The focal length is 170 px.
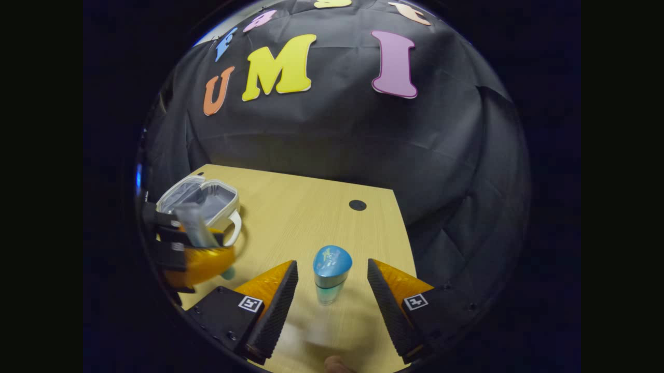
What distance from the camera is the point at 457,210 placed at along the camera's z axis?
2.240ft

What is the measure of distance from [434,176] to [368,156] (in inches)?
11.80

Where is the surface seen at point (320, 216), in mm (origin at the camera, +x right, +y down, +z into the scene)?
(-29, 45, 477)

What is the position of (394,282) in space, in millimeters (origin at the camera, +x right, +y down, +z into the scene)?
(45, 63, 101)

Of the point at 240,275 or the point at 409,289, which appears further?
the point at 240,275

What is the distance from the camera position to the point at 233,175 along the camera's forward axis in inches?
26.75

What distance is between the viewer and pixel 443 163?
1.869 ft

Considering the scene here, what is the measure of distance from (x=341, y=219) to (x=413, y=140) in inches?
16.79

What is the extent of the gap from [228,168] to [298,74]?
610mm

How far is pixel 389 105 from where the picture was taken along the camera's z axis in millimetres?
485

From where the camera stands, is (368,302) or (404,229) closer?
(368,302)

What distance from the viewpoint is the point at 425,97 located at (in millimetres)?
434

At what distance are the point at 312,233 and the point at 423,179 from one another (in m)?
0.522

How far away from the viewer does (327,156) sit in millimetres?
650

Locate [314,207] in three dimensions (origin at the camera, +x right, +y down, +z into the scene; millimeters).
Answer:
(-48, 18, 512)

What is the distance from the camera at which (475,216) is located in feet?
1.839

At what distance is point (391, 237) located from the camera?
0.414 m

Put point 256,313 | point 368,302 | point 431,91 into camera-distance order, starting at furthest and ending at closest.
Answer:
point 431,91
point 368,302
point 256,313

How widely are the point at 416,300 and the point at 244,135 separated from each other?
0.824m

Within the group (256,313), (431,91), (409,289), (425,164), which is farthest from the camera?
(425,164)

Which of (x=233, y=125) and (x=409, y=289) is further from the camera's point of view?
(x=233, y=125)

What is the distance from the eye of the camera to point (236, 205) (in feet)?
1.345

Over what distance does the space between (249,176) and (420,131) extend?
0.728m
